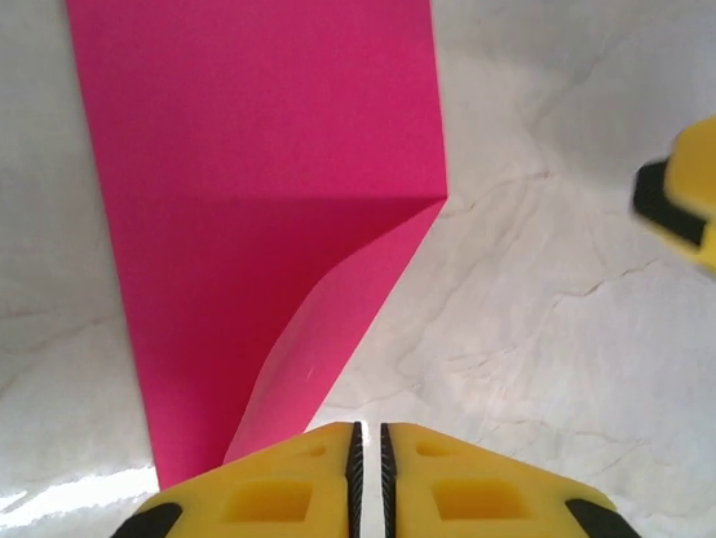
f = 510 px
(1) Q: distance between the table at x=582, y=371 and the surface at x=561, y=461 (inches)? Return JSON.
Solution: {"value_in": 1.5}
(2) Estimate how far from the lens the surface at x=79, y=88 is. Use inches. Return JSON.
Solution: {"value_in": 4.3}
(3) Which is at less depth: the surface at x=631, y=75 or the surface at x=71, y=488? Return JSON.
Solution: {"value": "surface at x=71, y=488"}
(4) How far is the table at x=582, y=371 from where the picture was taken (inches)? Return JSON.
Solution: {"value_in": 8.1}
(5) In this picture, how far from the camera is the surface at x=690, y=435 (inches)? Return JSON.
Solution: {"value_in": 10.0}
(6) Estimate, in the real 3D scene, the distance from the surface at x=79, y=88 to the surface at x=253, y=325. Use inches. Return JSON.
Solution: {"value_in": 2.7}
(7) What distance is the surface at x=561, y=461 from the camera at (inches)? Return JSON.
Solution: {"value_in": 8.1}
